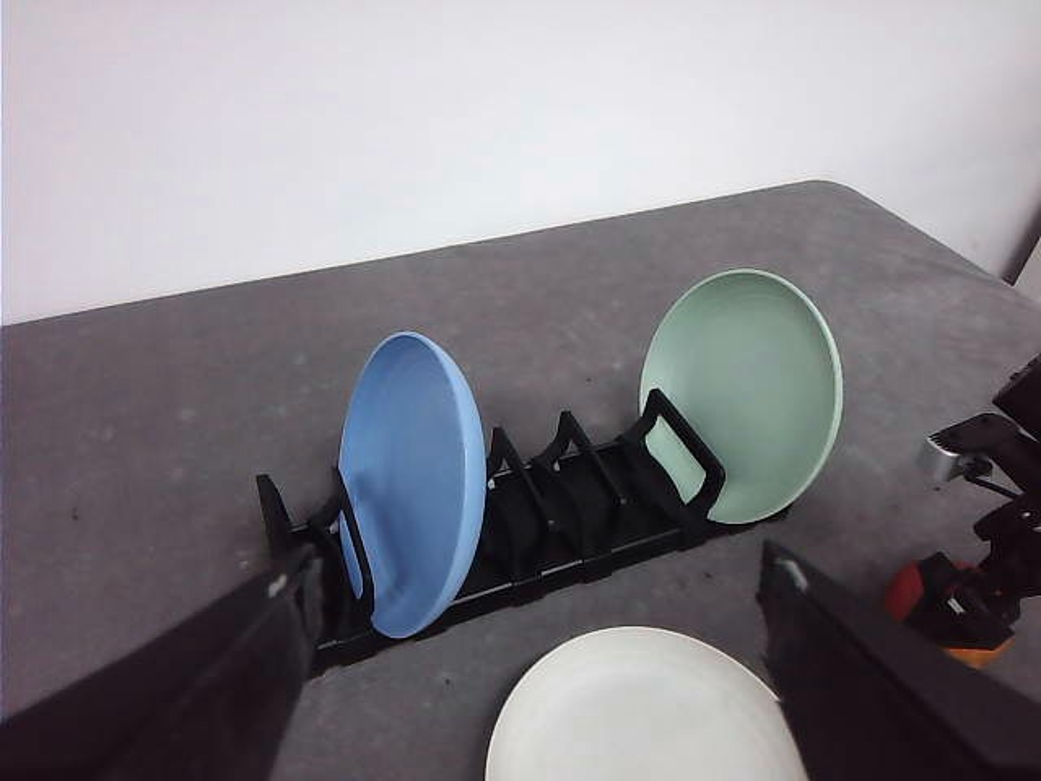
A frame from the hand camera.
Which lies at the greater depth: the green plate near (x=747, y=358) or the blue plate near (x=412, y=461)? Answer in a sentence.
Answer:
The green plate is more distant.
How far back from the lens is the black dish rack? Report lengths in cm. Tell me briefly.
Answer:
Approximately 57.9 centimetres.
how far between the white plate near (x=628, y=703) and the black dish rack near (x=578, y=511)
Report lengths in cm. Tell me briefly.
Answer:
Around 14.6 centimetres.
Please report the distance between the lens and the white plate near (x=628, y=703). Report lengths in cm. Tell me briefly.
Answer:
Depth: 48.9 centimetres.
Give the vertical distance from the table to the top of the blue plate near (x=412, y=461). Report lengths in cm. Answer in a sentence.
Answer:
Its top is 18.3 centimetres up.
